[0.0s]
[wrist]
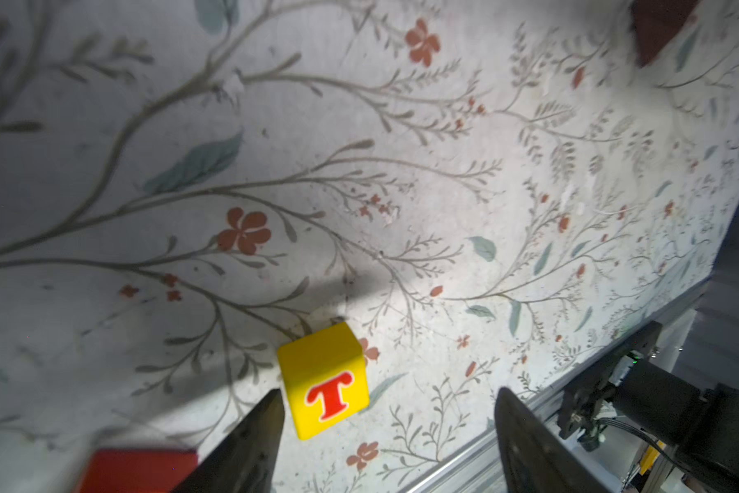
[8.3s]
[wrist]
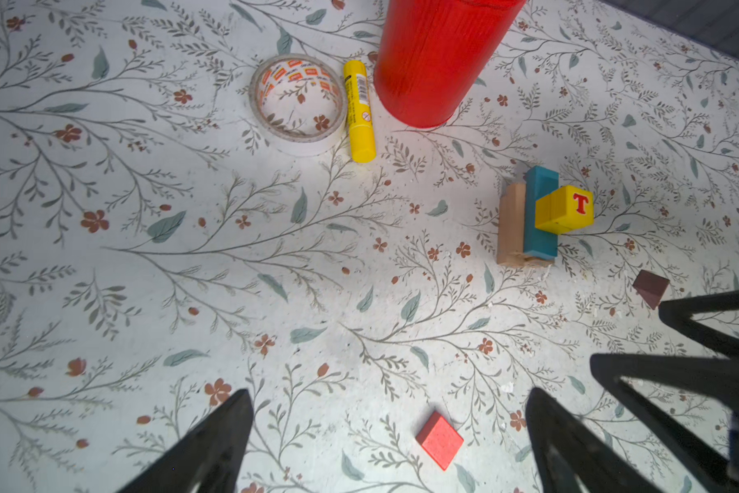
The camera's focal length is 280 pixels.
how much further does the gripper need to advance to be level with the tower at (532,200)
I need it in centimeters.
21.5 centimetres

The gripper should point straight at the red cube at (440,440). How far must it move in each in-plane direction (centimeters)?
right by 4.7 centimetres; down by 16.4 centimetres

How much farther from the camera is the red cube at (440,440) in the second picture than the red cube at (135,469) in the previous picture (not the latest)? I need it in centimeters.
15.5 centimetres

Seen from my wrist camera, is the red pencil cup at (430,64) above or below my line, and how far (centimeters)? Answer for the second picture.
up by 11.3 centimetres

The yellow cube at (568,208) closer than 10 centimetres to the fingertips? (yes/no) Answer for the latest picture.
no

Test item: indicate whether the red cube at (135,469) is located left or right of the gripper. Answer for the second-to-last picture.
left

